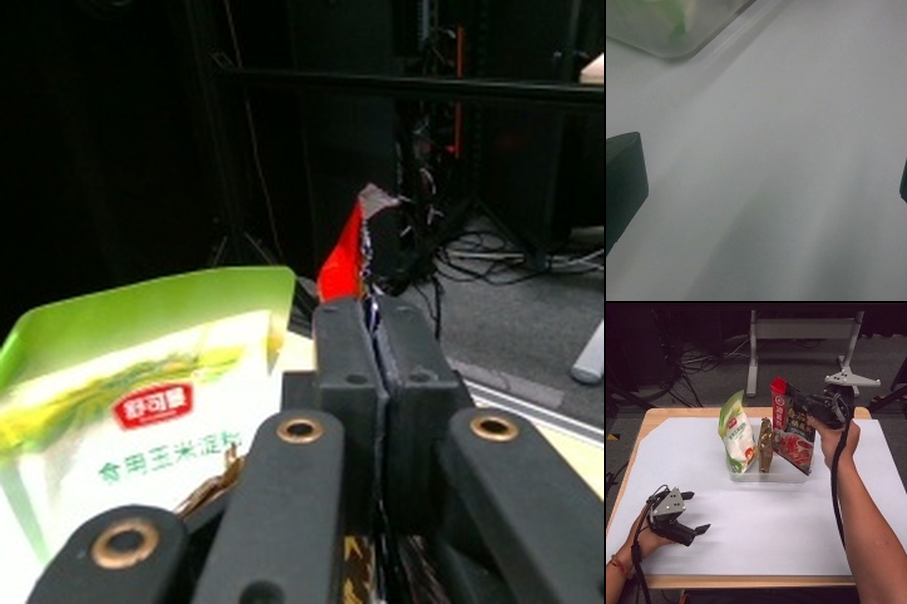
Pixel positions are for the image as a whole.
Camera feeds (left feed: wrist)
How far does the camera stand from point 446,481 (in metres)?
0.072

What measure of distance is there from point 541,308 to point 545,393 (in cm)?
37.3

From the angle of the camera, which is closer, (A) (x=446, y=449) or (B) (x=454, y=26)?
(A) (x=446, y=449)

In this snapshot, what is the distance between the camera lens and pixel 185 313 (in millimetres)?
274

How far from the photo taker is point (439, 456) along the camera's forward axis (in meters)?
0.074

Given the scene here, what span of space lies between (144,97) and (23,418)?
1.230m

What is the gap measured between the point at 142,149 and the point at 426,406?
4.572ft

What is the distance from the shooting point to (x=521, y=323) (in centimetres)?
156.7

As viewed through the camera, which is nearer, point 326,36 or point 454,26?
point 326,36

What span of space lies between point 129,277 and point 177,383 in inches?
47.16

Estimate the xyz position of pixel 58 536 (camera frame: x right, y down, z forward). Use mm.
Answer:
(-114, 111, 259)

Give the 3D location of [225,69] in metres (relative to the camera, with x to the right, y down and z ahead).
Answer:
(-0.183, -0.557, 1.309)

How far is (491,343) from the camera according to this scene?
4.965 ft

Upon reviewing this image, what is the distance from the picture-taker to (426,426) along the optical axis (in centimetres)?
7.7

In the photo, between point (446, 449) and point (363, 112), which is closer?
point (446, 449)

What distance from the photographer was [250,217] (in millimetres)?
1531

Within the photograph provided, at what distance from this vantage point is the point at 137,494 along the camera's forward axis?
0.274 meters
